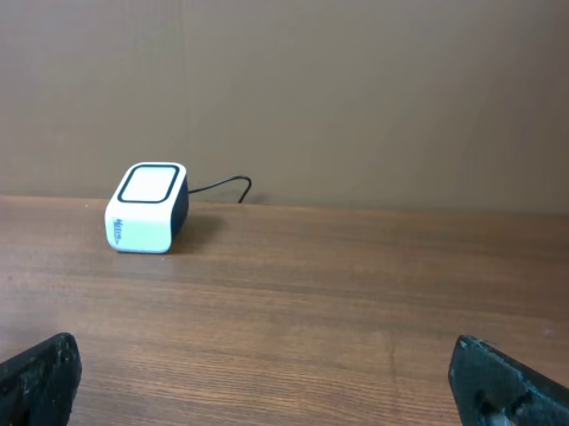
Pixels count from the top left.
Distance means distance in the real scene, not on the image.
distance the spot at (176, 275) and the spot at (550, 298)
I'd say 41.7 centimeters.
What's the z-distance of the spot at (14, 201) from the camera?
Somewhere near 66.0 centimeters.
Tell me the distance between the spot at (174, 167) and the spot at (103, 370).
Around 30.3 centimeters, point to point.
What distance separates the spot at (58, 120) from the spot at (14, 201)?
The distance is about 17.2 centimeters.
